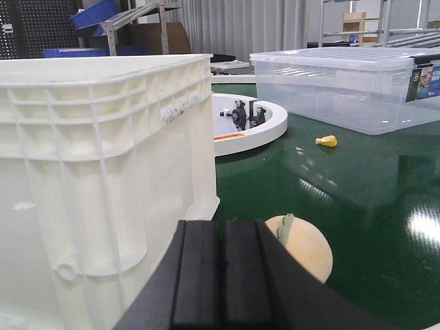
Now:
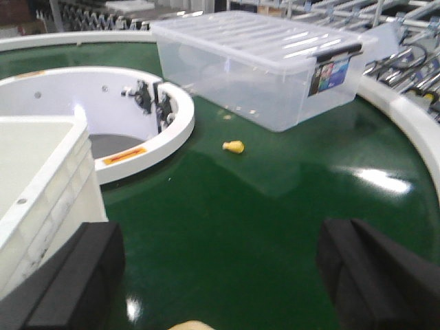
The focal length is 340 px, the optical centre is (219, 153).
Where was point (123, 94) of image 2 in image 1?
[221, 114]
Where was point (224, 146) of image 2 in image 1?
[317, 141]
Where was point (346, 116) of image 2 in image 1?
out of view
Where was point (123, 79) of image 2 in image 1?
[222, 101]
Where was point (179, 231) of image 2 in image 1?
[274, 189]
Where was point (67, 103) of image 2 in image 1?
hidden
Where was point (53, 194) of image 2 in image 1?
[190, 82]
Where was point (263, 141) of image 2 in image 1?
[357, 141]
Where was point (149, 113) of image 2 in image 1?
[243, 130]
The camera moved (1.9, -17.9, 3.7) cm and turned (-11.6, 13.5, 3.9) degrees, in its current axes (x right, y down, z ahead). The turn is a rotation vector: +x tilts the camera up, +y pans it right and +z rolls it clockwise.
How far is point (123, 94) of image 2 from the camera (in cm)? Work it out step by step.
Match in image 1: (221, 114)
Lens distortion: small
Without the rotation = (221, 114) rotated by (11.6, -13.5, -3.9) degrees = (132, 42)
Parallax in y = 42 - 94 = -52 px
Pixels from centre = 42 - 153 = -111 px
Depth = (focal length · move down - pixels from centre · move ahead) / parallax = (340 · (-17.9) - (-111) · 3.7) / (-52) = (-6086 - (-410.7)) / (-52) = -5675.3 / (-52) = 109.1 cm
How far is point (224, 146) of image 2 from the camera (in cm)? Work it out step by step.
Match in image 1: (317, 141)
Lens distortion: small
Without the rotation = (317, 141) rotated by (11.6, -13.5, -3.9) degrees = (232, 68)
Parallax in y = 68 - 146 = -78 px
Pixels from centre = 68 - 153 = -85 px
Depth = (focal length · move down - pixels from centre · move ahead) / parallax = (340 · (-17.9) - (-85) · 3.7) / (-78) = (-6086 - (-314.5)) / (-78) = -5771.5 / (-78) = 74.0 cm
